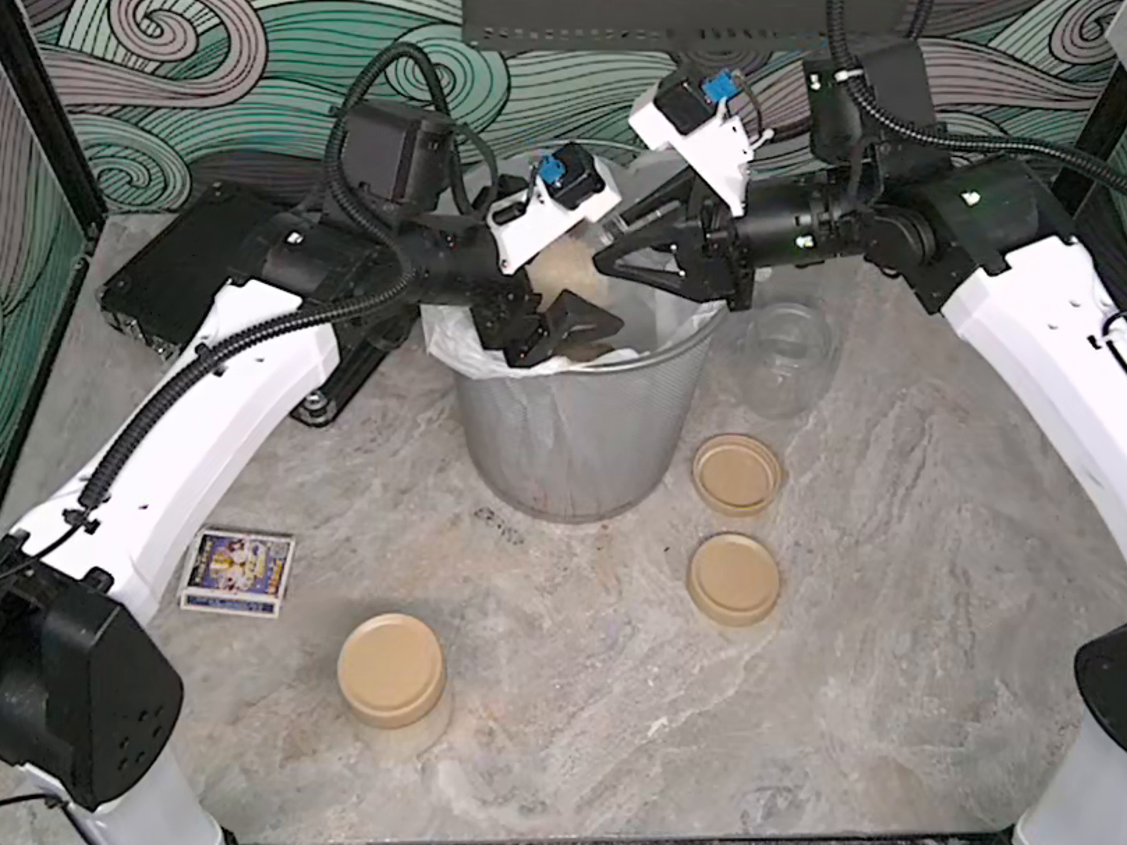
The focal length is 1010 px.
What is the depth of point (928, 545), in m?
0.964
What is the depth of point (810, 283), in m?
1.183
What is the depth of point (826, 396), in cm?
107.0
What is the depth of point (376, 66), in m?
0.624
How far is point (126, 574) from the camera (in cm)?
44.8
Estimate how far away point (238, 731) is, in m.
0.848
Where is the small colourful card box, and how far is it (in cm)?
(231, 570), 91.9 cm
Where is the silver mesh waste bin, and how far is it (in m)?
(578, 444), 0.859 m
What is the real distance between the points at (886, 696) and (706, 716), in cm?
15.7
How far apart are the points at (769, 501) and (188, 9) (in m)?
0.783
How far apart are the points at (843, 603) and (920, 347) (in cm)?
32.2
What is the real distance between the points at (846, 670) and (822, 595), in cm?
6.9
